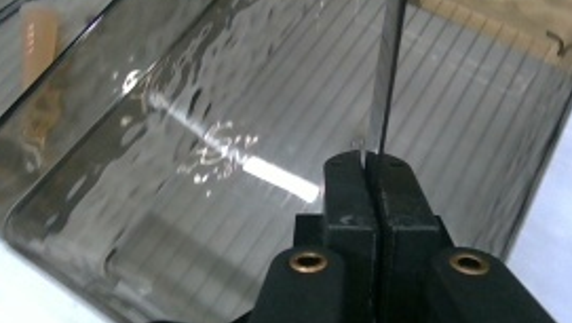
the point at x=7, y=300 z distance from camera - 23.2 centimeters.
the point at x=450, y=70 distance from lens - 26.2 centimeters.
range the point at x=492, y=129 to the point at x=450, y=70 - 4.3 centimeters.
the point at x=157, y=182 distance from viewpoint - 24.8 centimeters.
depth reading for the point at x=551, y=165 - 23.3 centimeters.
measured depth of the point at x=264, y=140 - 25.5 centimeters.
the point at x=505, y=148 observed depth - 24.0 centimeters.
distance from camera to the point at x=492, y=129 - 24.5 centimeters.
